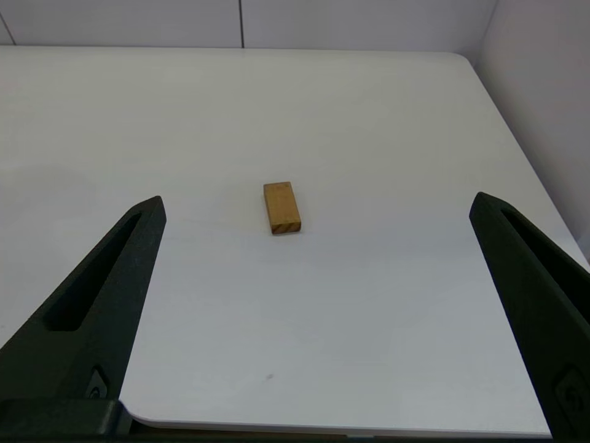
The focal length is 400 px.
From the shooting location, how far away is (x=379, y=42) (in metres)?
0.67

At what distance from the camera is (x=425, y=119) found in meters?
0.55

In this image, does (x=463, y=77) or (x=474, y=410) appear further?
(x=463, y=77)

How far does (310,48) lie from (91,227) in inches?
18.75

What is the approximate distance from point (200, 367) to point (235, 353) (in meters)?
0.03

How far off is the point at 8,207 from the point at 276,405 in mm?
349

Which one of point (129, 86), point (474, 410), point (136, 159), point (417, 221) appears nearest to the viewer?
point (474, 410)

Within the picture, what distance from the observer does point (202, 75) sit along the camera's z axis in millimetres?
619

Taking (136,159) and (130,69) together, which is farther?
(130,69)

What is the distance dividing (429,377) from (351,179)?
0.23 m

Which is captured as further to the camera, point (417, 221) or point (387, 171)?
point (387, 171)

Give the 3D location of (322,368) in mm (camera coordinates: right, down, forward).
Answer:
(21, 112, 302)

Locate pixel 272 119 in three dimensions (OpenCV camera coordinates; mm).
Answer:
(-31, -139, 539)

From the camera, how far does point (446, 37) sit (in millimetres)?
672

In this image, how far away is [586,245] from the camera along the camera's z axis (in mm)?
449

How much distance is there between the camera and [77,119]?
524mm

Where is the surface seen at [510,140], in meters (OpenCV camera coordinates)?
(0.278, -0.105, 0.523)

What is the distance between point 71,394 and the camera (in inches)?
2.55

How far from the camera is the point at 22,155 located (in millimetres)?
466

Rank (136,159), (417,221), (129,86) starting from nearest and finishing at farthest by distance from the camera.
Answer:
(417,221) < (136,159) < (129,86)

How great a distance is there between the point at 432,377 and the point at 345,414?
74 millimetres

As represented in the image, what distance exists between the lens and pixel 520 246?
9.9 centimetres

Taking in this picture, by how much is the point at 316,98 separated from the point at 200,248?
31.1 centimetres
